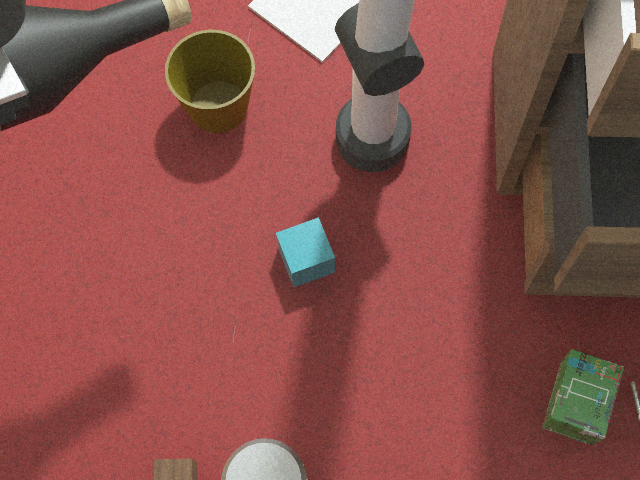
Estimate the camera's range to the cube at (306, 252).
94.6 centimeters.
Which of the cup at (212, 78) or the box at (583, 397) is the shorter distance from the camera?
The box.
Please tell me the depth of the surface at (215, 478) as seen from the camera.
91.9 centimeters.
Range to the surface at (469, 37)?
106.8 centimeters.
For this image, determine the depth of the surface at (530, 261).
94.1 centimeters.
hey which is further back, the surface at (228, 119) or the surface at (403, 45)
The surface at (228, 119).
Kindly provide the distance between the box at (583, 397) and the cup at (212, 78).
47.1 centimeters.
